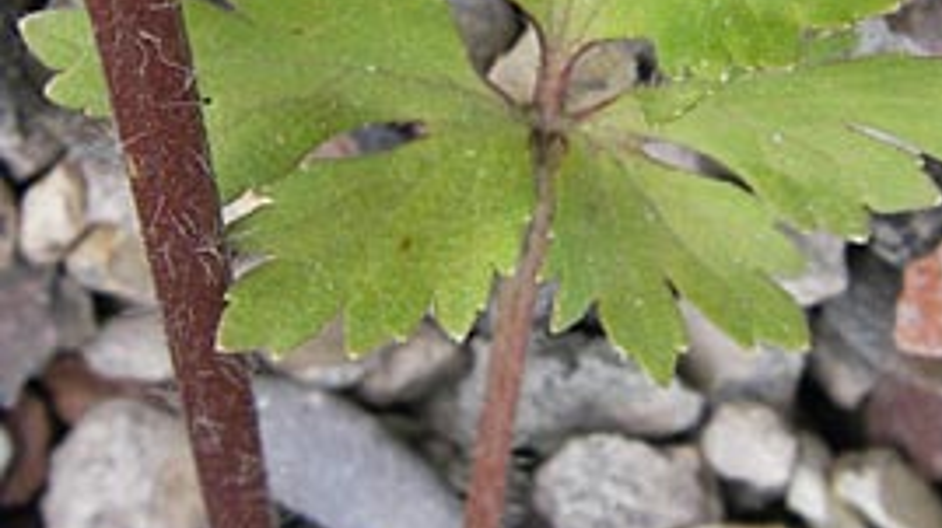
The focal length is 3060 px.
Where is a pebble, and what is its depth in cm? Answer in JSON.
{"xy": [569, 396], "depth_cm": 18.7}
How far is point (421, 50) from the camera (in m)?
0.16
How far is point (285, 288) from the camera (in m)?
0.15
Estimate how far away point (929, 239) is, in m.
0.18
